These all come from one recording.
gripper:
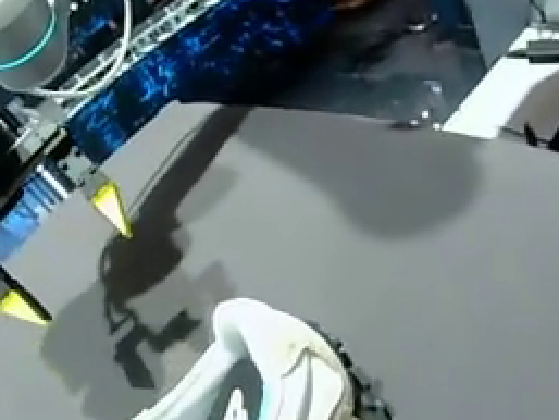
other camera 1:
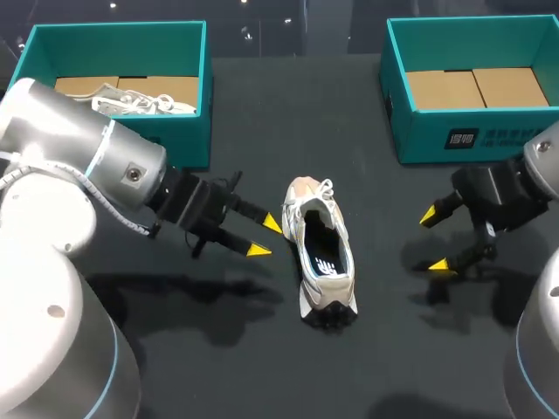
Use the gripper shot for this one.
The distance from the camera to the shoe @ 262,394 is 0.21 m.
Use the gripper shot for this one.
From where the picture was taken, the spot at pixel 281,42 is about 2.84 m away.
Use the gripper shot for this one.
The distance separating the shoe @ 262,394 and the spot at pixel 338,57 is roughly 2.80 m.
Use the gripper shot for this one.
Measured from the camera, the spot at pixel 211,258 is 0.47 m away.
